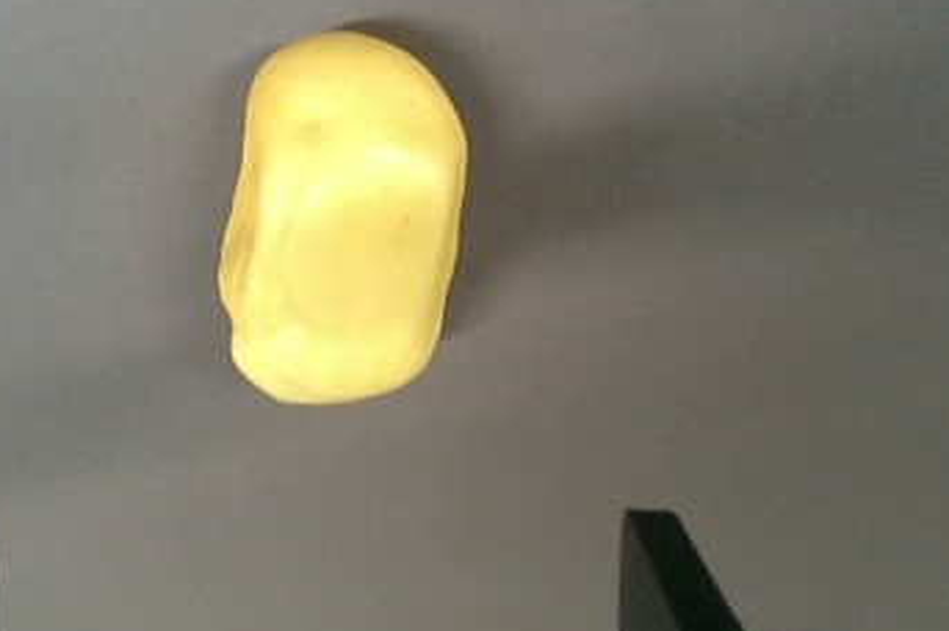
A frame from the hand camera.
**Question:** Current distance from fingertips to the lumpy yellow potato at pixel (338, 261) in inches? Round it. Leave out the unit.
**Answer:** 4

